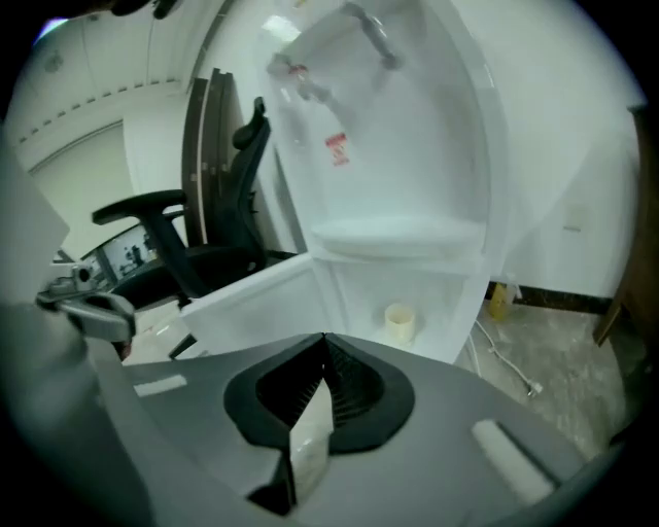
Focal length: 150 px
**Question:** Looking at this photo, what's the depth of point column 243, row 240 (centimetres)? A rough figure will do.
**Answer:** 48 cm

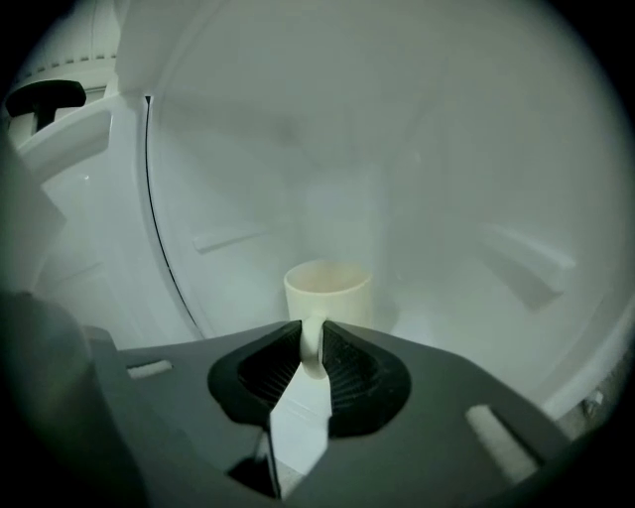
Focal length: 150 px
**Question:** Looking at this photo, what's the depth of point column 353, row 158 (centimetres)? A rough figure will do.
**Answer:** 32 cm

